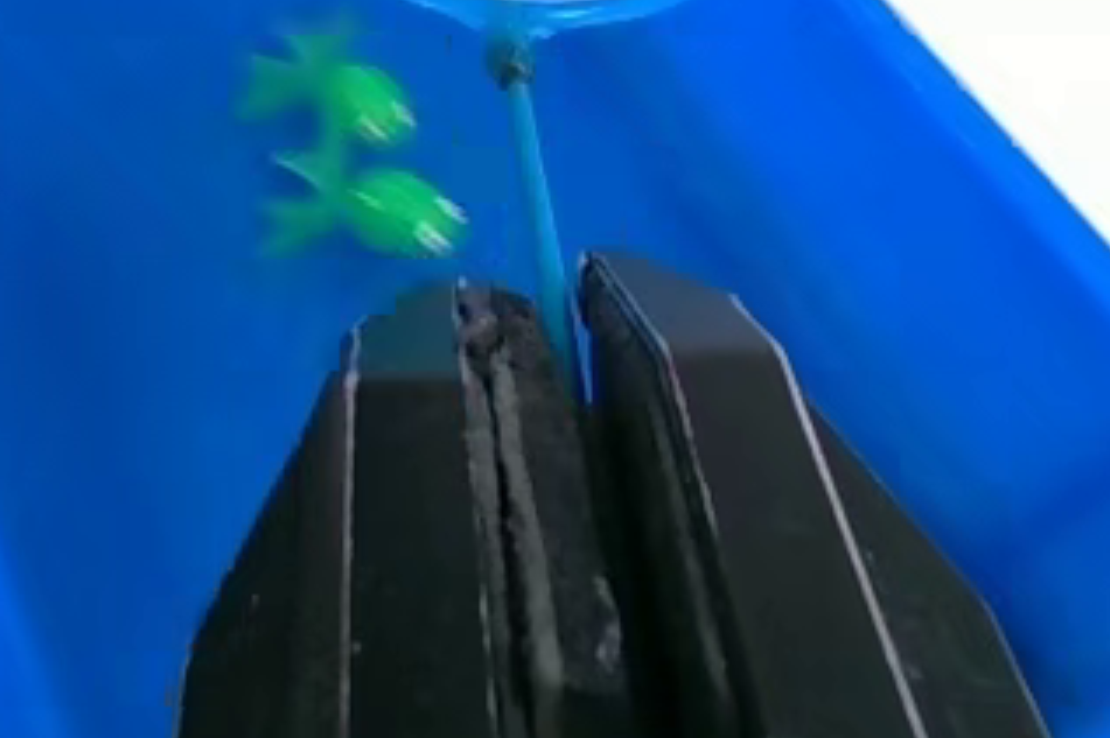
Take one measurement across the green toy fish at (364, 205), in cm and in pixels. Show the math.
True size ~ 3.5 cm
Endpoints: (272, 203), (457, 208)
Size in pixels = sqrt((457 - 272)**2 + (208 - 203)**2) = 185 px
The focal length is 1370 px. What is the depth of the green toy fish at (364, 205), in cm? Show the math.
Depth = focal length * true size / size in pixels = 1370 * 3.5 / 185 = 25.9 cm
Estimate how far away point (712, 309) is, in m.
0.079
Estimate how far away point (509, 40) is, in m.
0.166
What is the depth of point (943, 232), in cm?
23.6
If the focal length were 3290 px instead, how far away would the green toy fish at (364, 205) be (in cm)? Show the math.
Depth = focal length * true size / size in pixels = 3290 * 3.5 / 185 = 62.2 cm
